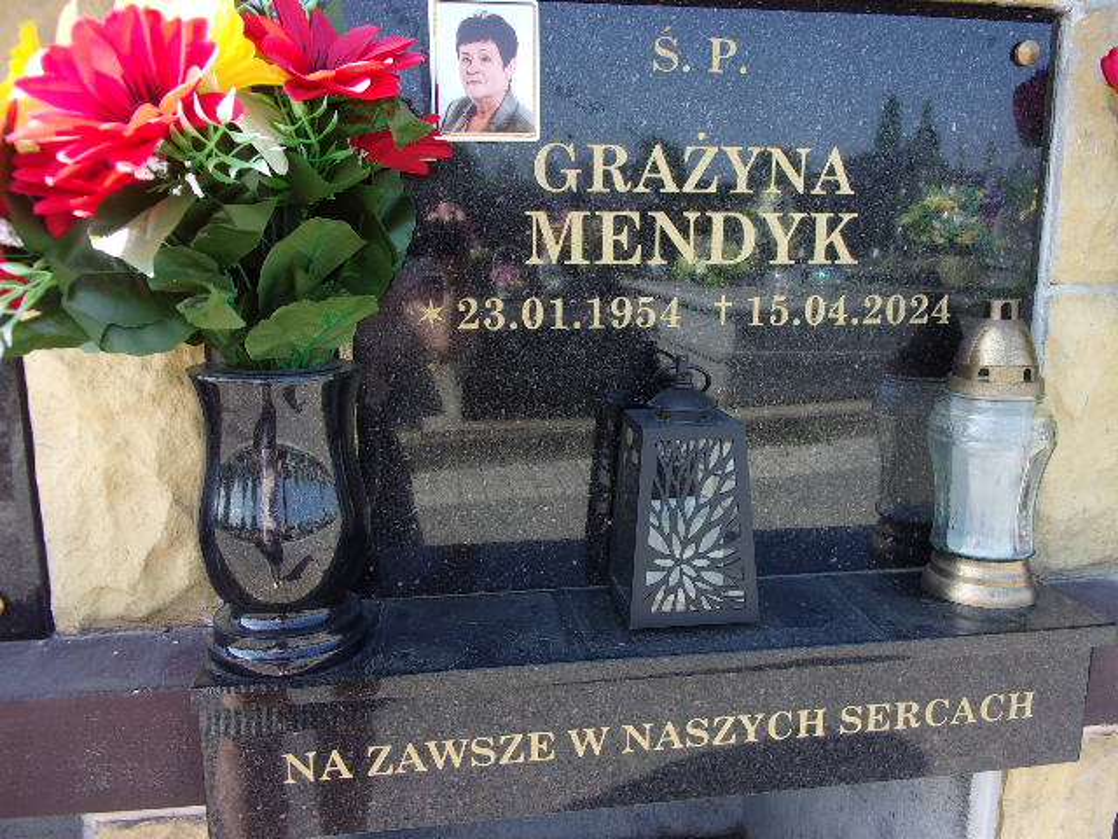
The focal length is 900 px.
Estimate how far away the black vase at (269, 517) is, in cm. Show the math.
Edges: (275, 373), (291, 676)
Physical size ≈ 18.6 cm
Size in the image = √((291 − 275)² + (676 − 373)²) = 303 px
Distance = focal length × physical size / size in the image = 900 × 18.6 / 303 = 55.2 cm
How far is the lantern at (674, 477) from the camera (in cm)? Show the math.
Edges: (677, 356), (696, 627)
Physical size ≈ 18.5 cm
Size in the image = √((696 − 677)² + (627 − 356)²) = 272 px
Distance = focal length × physical size / size in the image = 900 × 18.5 / 272 = 61.2 cm
